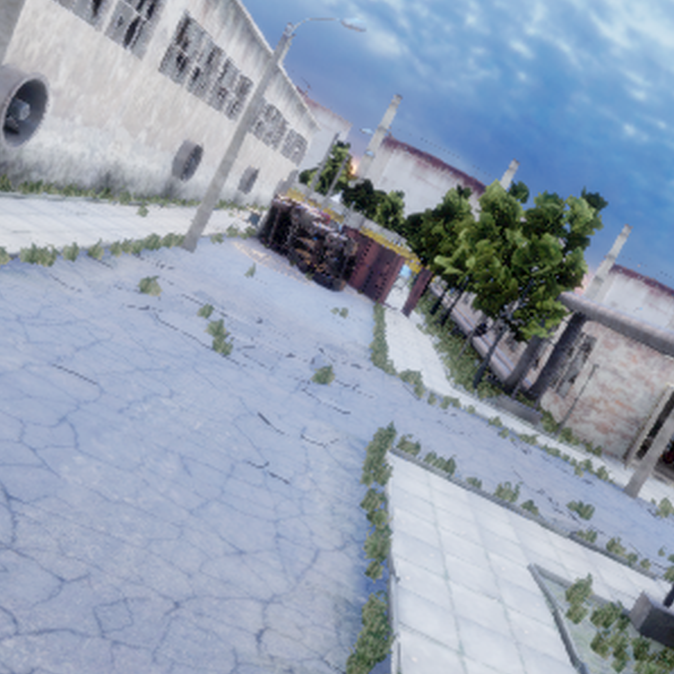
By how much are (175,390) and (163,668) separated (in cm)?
727

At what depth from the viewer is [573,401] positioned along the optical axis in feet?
100

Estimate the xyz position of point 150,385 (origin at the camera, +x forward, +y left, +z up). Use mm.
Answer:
(13044, 3161, -880)

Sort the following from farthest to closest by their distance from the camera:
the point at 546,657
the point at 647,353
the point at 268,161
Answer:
the point at 268,161
the point at 647,353
the point at 546,657

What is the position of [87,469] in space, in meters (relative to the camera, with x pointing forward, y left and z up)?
(9.30, 3.02, -1.66)

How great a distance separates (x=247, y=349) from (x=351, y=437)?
423 centimetres

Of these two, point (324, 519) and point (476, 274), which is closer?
point (324, 519)

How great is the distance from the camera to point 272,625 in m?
7.82

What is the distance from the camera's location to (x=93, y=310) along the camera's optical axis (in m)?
15.6

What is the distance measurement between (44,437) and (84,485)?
42.5 inches

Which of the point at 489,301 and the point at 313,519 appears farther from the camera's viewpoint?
the point at 489,301

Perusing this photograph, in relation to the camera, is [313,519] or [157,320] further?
[157,320]

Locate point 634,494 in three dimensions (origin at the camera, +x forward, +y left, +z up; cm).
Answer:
(2398, -1044, -551)

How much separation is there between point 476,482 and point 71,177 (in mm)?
19037

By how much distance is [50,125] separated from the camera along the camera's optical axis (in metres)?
24.1

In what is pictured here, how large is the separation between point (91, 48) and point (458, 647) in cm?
2191

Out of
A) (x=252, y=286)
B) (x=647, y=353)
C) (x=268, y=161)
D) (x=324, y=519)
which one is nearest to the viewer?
(x=324, y=519)

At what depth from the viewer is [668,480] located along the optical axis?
103ft

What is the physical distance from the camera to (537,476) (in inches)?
802

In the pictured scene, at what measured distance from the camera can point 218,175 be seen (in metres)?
27.8

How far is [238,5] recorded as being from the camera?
113ft

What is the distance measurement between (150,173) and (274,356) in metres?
19.6

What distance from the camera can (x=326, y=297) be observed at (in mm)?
34878
